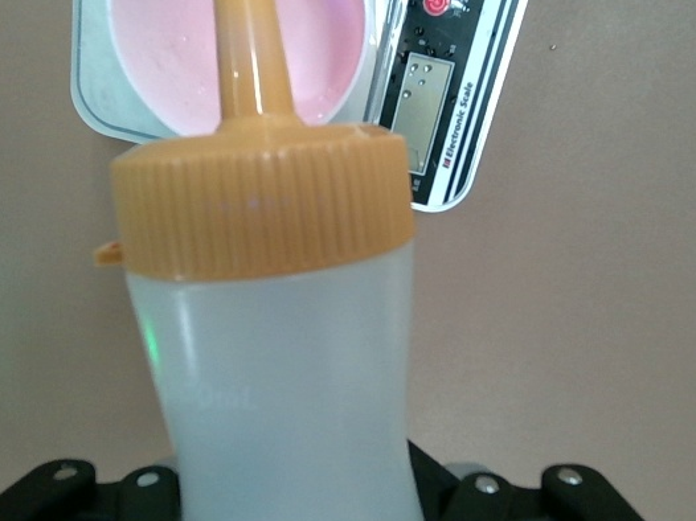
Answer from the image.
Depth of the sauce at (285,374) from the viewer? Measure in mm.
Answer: approximately 82 millimeters
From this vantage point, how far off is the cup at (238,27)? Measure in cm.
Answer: approximately 8 centimeters
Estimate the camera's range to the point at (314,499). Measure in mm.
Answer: approximately 89 millimeters
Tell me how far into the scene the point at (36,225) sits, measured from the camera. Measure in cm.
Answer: approximately 32 centimeters
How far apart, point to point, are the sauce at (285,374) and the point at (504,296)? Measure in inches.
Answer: approximately 9 inches
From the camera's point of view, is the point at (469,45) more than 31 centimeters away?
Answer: no
